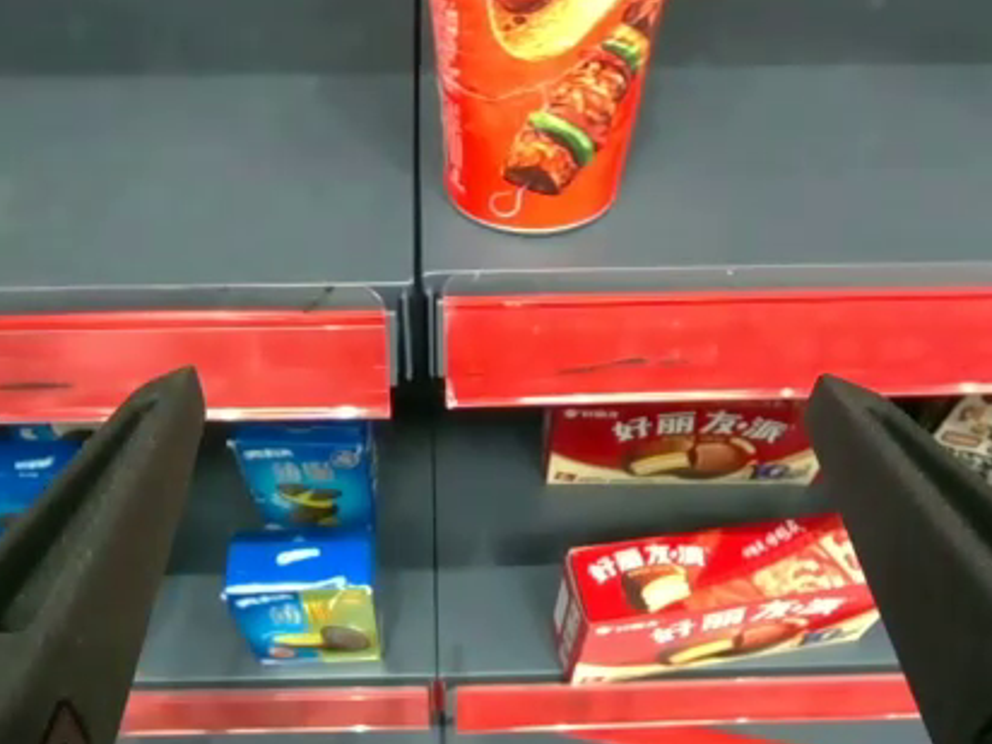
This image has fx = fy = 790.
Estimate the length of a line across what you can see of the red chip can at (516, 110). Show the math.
Real size ≈ 6.7 cm
Endpoints: (441, 110), (636, 110)
Apparent size = 636 - 441 = 195 px
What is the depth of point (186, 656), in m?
0.594
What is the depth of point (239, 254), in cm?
28.8
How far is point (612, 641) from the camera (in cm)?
53.4
